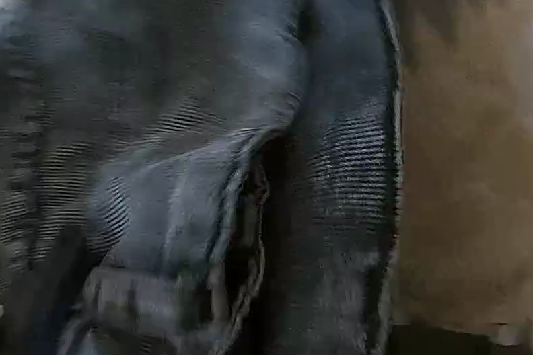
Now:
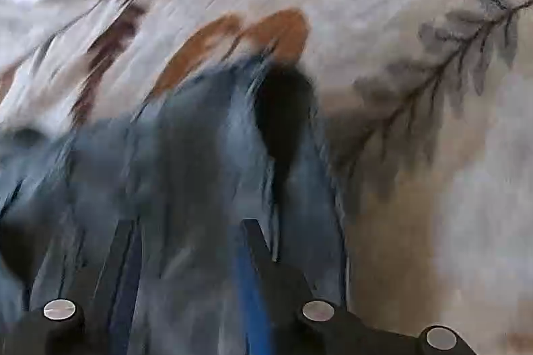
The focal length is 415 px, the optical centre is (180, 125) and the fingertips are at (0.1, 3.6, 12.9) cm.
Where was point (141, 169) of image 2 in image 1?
out of view
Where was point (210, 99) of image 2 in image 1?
out of view
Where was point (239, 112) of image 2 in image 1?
out of view
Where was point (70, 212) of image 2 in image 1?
[33, 60]
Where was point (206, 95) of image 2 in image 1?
out of view
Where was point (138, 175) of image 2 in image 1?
[122, 1]
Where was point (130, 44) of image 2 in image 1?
out of view
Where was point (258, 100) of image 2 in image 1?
out of view
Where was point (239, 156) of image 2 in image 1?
out of view
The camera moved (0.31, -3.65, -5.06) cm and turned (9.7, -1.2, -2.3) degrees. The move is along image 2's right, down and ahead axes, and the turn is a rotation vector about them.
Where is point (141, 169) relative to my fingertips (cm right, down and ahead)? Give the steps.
Same point in image 1: out of view, so can't triangulate
Depth ≈ 18.5 cm
Right of the camera = (x − centre x) × depth ÷ focal length = (141 − 180) × 18.5 ÷ 415 = -1.7 cm
Down from the camera = (y − centre y) × depth ÷ focal length = (169 − 125) × 18.5 ÷ 415 = 2.0 cm
From the fingertips = (right, down, depth) − fingertips = (-1.7, 2.0, 18.5) − (0.1, 3.6, 12.9) = (-1.8, -1.6, 5.6) cm
Would closing now pinch that exact spot? no
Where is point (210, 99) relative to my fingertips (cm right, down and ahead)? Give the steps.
Same point in image 1: out of view, so can't triangulate
Depth ≈ 17.8 cm
Right of the camera = (x − centre x) × depth ÷ focal length = (210 − 180) × 17.8 ÷ 415 = 1.3 cm
Down from the camera = (y − centre y) × depth ÷ focal length = (99 − 125) × 17.8 ÷ 415 = -1.1 cm
From the fingertips = (right, down, depth) − fingertips = (1.3, -1.1, 17.8) − (0.1, 3.6, 12.9) = (1.2, -4.7, 4.9) cm
Would closing now pinch that exact spot? no
